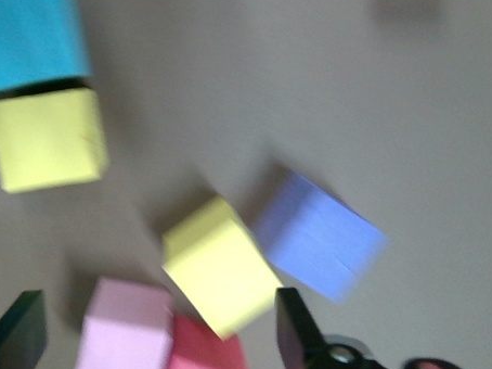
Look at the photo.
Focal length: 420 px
### To slide the yellow block seen at column 216, row 265 away from the sky blue block seen at column 24, row 32, which way do I push it, left or right, from the camera's view?
right

### To push the sky blue block seen at column 24, row 32 off the farther of the photo's left and right edges, which side of it do I poke, left or right?
left

### If pixels are streamed from the bottom row upward, does the yellow block seen at column 216, row 265 arrive before the sky blue block seen at column 24, row 32?
yes

